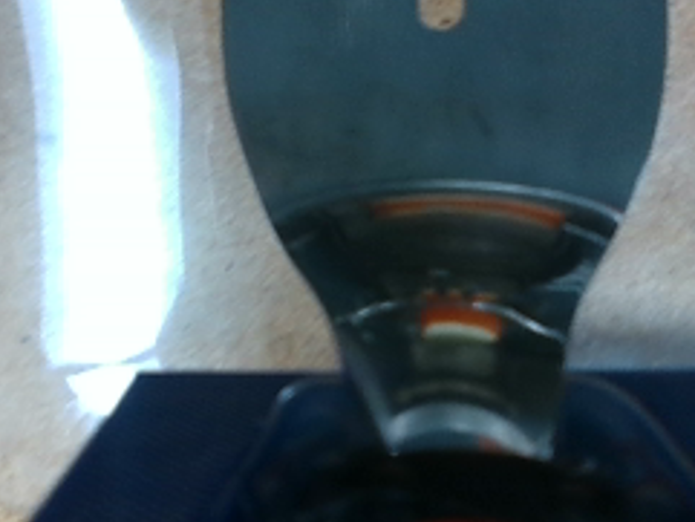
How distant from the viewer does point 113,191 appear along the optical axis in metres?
0.255

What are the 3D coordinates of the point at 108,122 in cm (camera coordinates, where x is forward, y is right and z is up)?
(25.3, -6.8, 3.9)

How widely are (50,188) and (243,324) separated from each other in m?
0.067

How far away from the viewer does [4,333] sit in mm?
261

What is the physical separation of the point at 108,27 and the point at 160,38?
0.015 metres

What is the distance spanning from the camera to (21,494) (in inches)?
10.40

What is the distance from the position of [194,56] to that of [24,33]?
0.048m

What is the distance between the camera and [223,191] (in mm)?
253

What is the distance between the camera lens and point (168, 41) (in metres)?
0.250

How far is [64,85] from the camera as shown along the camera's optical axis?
253mm

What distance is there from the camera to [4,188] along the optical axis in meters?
0.257

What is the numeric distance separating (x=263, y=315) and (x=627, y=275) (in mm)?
104

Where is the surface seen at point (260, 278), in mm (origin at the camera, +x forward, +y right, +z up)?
(254, -25, -5)

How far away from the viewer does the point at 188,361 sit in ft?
0.846

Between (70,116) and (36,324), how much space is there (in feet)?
0.200

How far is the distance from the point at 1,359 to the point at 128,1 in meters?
0.109

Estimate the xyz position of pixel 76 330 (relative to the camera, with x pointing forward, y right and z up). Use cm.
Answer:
(25.9, -7.9, -2.0)

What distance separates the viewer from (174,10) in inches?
9.82
